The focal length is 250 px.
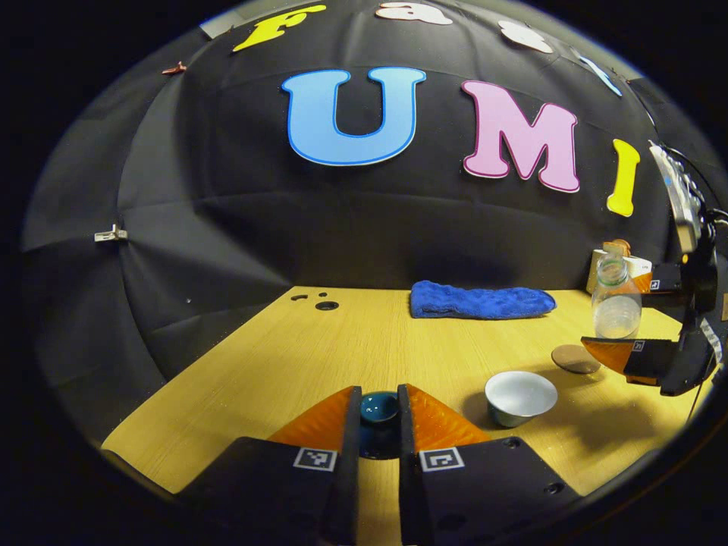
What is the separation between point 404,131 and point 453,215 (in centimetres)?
25.3

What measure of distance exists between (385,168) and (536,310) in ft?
1.622

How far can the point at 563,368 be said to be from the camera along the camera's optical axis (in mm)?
242

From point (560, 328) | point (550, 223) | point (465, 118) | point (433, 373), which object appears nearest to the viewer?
point (433, 373)

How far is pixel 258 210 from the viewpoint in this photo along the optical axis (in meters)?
0.553

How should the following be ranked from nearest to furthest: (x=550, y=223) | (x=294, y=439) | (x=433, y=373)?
(x=294, y=439), (x=433, y=373), (x=550, y=223)

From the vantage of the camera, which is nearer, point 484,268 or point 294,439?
point 294,439

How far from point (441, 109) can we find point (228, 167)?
0.543 meters

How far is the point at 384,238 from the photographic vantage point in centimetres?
57.9

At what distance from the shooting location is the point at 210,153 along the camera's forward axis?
46.6cm

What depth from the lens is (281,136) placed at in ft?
1.502

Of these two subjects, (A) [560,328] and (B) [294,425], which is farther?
(A) [560,328]

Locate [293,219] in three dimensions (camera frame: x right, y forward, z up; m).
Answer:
(-0.177, 0.568, 0.151)

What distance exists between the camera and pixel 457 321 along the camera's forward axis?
46.1 cm

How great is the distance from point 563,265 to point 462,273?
1.097ft

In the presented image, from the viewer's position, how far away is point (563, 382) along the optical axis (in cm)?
21.4

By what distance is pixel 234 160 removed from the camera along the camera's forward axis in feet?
1.585

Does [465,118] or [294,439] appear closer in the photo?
[294,439]

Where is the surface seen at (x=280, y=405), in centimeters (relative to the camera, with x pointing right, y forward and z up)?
(-9.9, 22.9, -17.4)

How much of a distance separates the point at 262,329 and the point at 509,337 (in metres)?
0.468

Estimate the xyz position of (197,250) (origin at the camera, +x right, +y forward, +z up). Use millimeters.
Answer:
(-452, 539, 70)

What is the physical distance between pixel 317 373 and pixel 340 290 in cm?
38.1

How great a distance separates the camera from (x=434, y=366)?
312 mm
